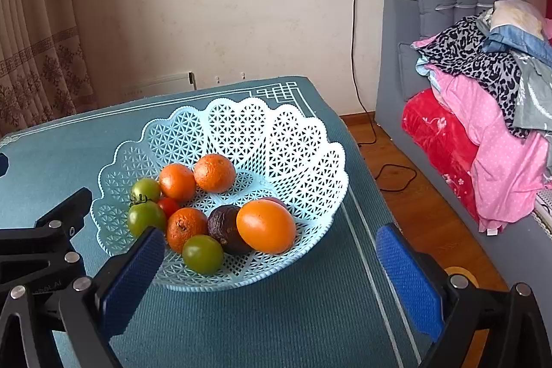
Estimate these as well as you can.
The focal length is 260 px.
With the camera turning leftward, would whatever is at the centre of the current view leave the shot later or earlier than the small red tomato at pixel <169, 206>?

earlier

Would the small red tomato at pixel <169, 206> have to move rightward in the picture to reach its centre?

yes

